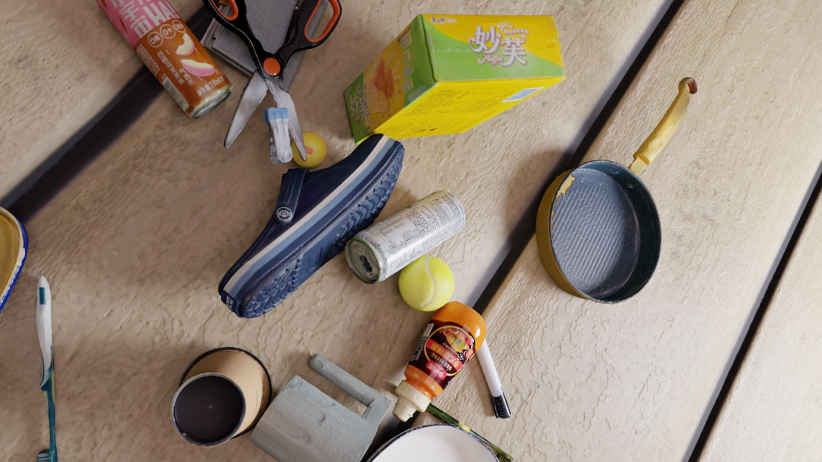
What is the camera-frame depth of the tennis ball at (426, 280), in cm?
68.8
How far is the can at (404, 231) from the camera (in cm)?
67.0
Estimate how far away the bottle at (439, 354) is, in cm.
68.3
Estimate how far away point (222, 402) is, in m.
0.509
